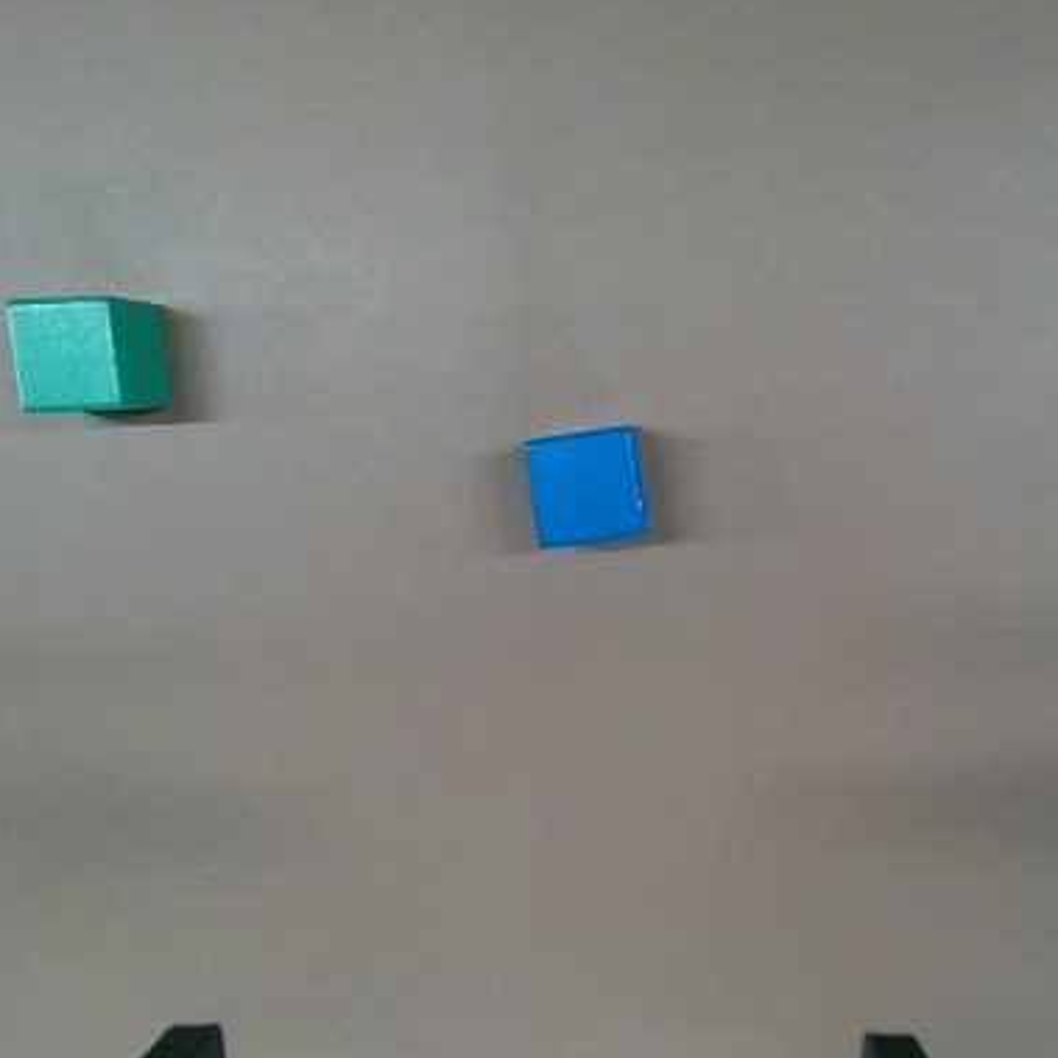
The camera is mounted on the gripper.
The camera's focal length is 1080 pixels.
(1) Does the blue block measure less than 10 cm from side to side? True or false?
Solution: True.
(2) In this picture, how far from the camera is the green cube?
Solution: Roughly 48.7 cm.
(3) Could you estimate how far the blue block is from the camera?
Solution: Roughly 50.0 cm.
